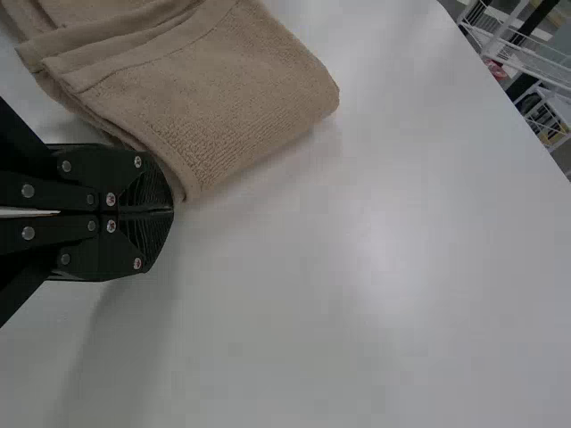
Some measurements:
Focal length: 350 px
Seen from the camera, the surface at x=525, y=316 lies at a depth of 25 cm.
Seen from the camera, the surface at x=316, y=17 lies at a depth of 44 cm.
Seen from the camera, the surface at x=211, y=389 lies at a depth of 16 cm.
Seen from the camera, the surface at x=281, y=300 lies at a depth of 19 cm.
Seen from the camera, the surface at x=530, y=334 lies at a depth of 24 cm.
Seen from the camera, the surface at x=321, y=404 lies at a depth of 17 cm.
